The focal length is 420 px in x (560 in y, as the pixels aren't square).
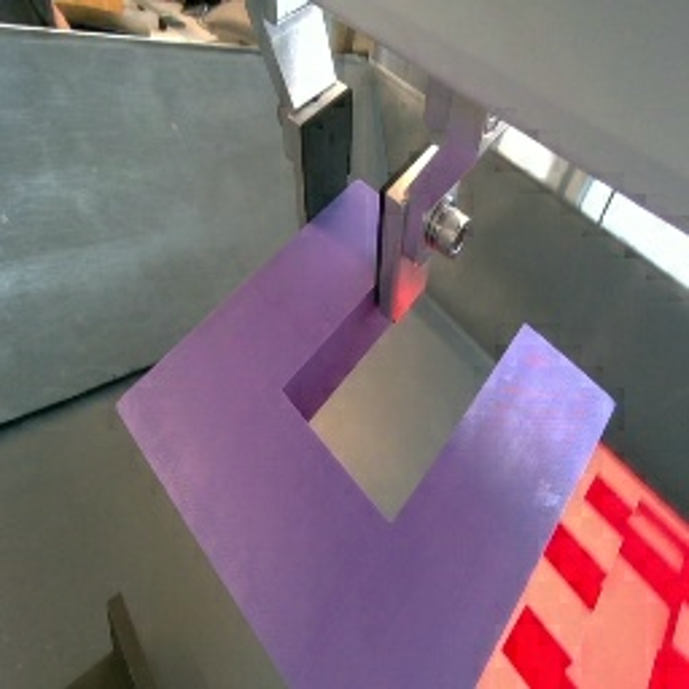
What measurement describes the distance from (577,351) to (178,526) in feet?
1.295

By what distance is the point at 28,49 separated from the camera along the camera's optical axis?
12.24 inches

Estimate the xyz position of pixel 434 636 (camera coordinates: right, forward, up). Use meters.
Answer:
(0.021, 0.090, -0.047)

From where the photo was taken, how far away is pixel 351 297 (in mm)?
127

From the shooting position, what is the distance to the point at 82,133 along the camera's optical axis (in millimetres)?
327

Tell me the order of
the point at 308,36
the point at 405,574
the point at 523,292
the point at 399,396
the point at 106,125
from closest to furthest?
the point at 405,574 → the point at 308,36 → the point at 106,125 → the point at 399,396 → the point at 523,292

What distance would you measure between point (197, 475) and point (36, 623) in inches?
7.81

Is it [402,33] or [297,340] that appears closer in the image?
[402,33]

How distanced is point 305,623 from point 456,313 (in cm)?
45.1

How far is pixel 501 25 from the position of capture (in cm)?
6.0

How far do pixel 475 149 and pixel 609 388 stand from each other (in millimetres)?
403

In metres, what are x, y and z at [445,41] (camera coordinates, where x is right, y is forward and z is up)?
(0.017, 0.067, 0.036)

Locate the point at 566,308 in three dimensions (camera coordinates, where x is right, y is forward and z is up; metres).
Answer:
(0.239, 0.434, 0.028)

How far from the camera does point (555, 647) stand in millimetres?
241

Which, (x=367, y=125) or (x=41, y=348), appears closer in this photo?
(x=41, y=348)

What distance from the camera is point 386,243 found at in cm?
12.0

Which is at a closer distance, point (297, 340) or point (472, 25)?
point (472, 25)

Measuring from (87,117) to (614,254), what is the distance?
0.479 meters

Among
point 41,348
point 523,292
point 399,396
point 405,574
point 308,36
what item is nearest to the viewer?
point 405,574

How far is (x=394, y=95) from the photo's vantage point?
0.539 meters

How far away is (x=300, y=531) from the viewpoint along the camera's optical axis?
0.099m

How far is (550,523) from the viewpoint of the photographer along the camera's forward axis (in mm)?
100

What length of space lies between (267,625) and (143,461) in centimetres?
24.1
